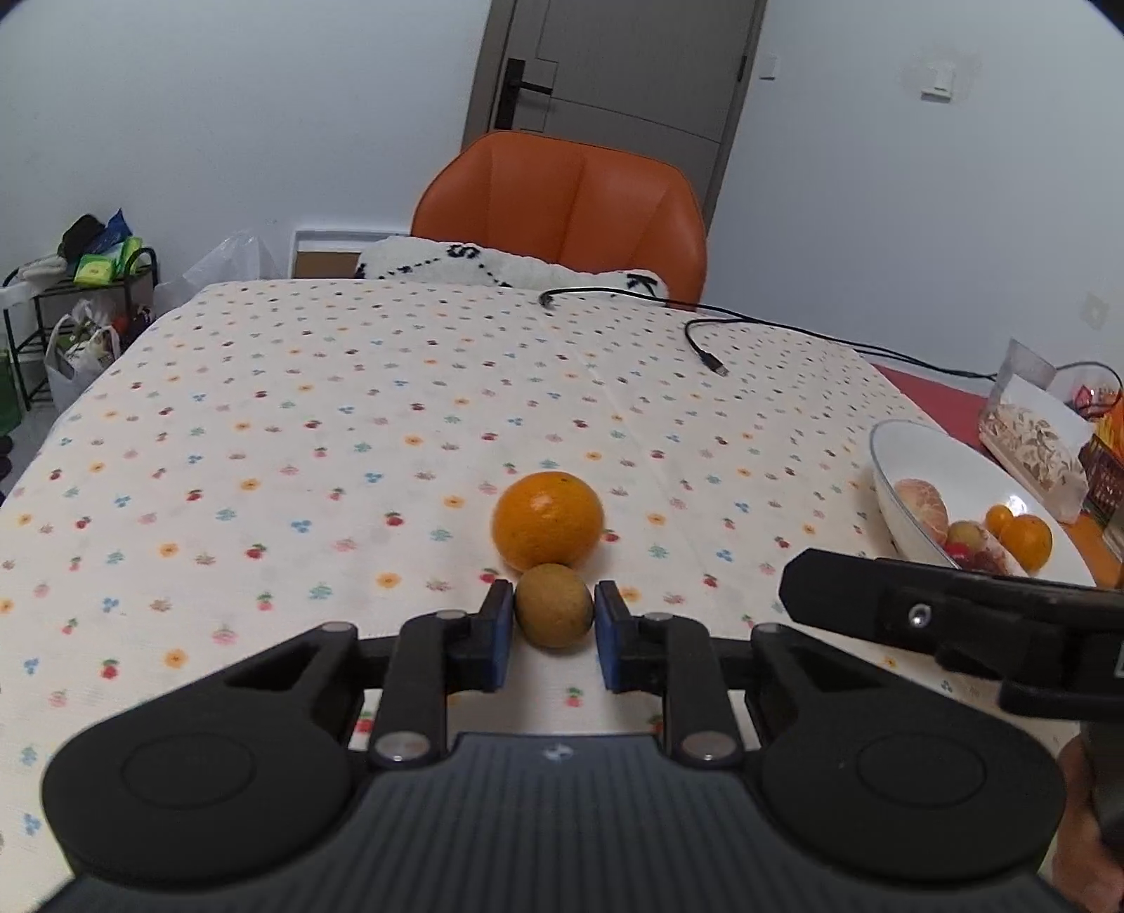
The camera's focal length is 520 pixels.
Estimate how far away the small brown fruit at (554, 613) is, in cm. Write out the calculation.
Real size ≈ 2.8 cm
Opposite edges: (554, 563), (554, 652)
Apparent size = 652 - 563 = 89 px
Depth = focal length * real size / apparent size = 520 * 2.8 / 89 = 16.4 cm
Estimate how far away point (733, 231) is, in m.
1.52
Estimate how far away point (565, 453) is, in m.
0.26
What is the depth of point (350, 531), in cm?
18.6
